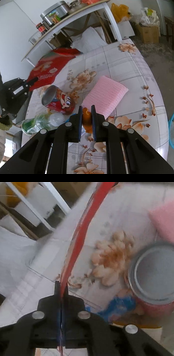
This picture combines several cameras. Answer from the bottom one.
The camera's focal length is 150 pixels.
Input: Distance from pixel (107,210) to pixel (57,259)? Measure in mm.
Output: That's roughly 163 mm.
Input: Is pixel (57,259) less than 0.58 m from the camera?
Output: Yep.
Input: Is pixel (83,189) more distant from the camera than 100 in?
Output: Nope.
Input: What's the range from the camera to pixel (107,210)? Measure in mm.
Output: About 341 mm.
